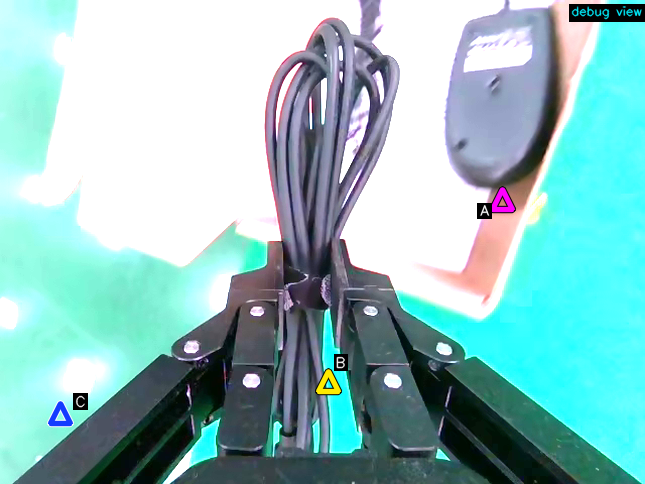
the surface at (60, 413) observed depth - 46.1 cm.
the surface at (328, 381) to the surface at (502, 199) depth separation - 5.5 cm.
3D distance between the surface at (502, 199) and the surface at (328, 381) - 17.0 cm.
